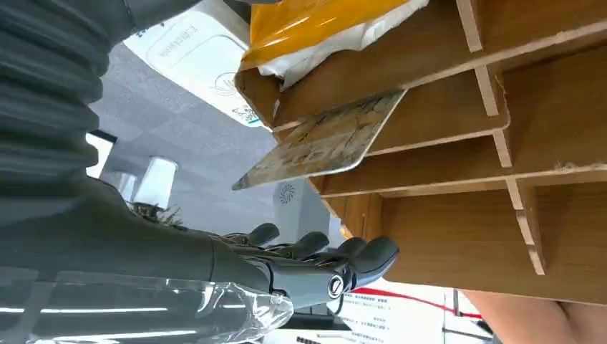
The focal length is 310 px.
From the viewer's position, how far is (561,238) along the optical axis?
0.541 feet

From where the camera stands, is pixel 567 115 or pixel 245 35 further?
pixel 245 35

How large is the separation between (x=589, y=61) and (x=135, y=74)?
1.859 metres

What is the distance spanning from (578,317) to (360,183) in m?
0.631

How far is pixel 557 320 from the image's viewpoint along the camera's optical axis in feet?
1.761

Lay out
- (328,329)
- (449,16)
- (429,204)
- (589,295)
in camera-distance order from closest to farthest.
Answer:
(449,16)
(589,295)
(429,204)
(328,329)

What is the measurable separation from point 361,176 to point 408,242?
0.256 feet

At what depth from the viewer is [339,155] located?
91 mm

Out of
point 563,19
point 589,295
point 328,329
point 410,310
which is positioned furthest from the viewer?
point 410,310

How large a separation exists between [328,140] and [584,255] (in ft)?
0.499

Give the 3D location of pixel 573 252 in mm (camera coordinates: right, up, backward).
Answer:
(140, -41, -159)

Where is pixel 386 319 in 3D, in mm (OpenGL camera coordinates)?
(1386, -2431, -5164)

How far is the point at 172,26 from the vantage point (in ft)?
0.582

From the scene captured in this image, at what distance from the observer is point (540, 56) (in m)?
0.129

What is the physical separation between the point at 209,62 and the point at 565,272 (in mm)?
236

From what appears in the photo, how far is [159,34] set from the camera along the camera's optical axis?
7.23 inches

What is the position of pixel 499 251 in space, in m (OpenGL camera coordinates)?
(0.115, -0.046, -0.181)

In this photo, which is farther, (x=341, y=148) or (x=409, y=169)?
(x=409, y=169)

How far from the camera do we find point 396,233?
0.743 ft

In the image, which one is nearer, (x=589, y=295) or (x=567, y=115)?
(x=567, y=115)

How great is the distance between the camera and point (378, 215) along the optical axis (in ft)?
0.772

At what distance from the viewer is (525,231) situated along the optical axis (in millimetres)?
143

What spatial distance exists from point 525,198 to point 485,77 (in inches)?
2.94
